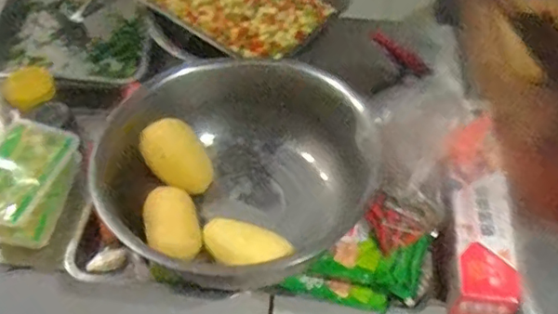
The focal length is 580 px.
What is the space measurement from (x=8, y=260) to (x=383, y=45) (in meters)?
0.673

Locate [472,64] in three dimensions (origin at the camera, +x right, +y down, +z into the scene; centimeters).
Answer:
(34.1, -16.3, 102.2)

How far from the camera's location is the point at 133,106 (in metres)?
0.823

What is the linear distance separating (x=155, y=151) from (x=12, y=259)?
0.259 m

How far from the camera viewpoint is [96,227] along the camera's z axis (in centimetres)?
79.0

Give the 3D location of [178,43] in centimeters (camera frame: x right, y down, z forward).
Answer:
(-17.7, -19.9, 101.6)

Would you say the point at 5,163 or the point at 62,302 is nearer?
the point at 5,163

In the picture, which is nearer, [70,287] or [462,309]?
[462,309]

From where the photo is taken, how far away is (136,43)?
101.0 cm

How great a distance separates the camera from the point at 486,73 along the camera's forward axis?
101.0cm

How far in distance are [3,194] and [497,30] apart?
0.860 m

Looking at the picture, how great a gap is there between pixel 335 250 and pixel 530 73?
0.522 metres

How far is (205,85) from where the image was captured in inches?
33.44

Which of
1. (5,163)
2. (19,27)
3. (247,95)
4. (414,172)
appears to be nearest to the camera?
(414,172)

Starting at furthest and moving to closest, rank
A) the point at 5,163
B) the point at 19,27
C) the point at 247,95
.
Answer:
the point at 19,27 > the point at 247,95 > the point at 5,163

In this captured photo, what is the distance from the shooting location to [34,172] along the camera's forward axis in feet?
2.591

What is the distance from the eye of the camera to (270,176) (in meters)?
0.875

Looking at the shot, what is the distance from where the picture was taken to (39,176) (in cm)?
78.7

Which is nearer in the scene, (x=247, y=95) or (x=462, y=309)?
(x=462, y=309)

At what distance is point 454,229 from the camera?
31.07 inches

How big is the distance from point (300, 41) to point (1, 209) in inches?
19.87

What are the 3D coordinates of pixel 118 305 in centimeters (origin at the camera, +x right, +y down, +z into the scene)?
(-26.0, 24.1, 94.3)

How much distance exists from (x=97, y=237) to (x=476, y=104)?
2.002 ft
